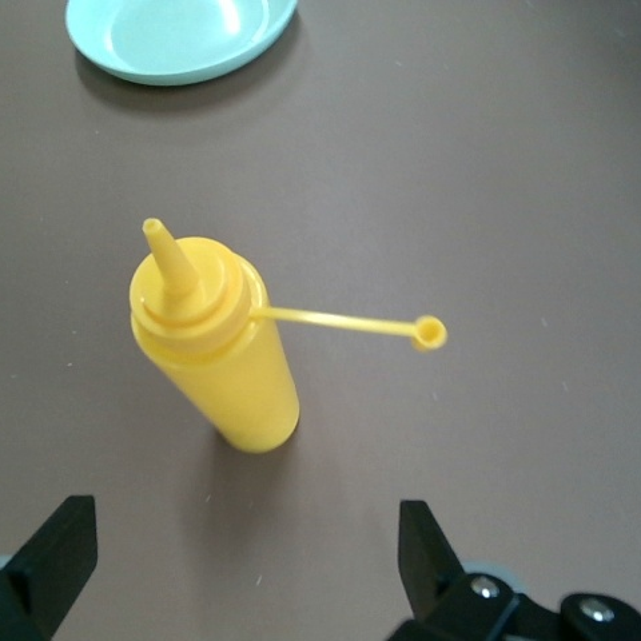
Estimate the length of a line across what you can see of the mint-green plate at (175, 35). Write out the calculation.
Actual span ≈ 16.4 cm
Opposite edges: (72, 43), (273, 43)
Span in the image = 273 − 72 = 201 px
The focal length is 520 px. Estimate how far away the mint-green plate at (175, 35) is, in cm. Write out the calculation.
Depth = focal length × actual span ÷ span in the image = 520 × 16.4 ÷ 201 = 42.4 cm
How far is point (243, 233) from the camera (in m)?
0.35
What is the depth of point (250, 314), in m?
0.16
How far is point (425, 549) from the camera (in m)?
0.12
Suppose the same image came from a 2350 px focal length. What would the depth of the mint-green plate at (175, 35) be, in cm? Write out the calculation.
Depth = focal length × actual span ÷ span in the image = 2350 × 16.4 ÷ 201 = 191.7 cm
